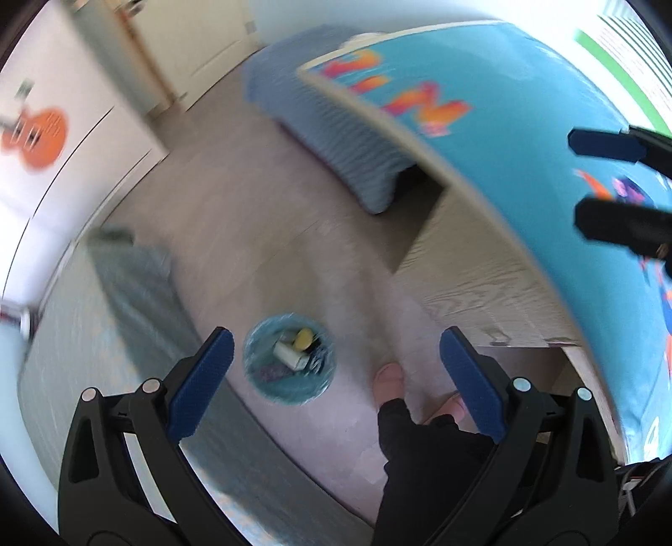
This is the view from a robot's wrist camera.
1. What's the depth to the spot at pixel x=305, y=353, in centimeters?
78.2 centimeters.
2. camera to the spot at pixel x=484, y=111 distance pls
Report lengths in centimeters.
21.2 centimeters.
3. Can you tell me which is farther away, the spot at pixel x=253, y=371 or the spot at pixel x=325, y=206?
The spot at pixel x=325, y=206.
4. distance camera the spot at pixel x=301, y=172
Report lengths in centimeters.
107.3 centimeters.
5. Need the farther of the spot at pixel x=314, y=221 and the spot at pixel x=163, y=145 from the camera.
The spot at pixel x=163, y=145.
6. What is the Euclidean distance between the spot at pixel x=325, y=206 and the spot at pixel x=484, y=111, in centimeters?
83.7 centimeters.
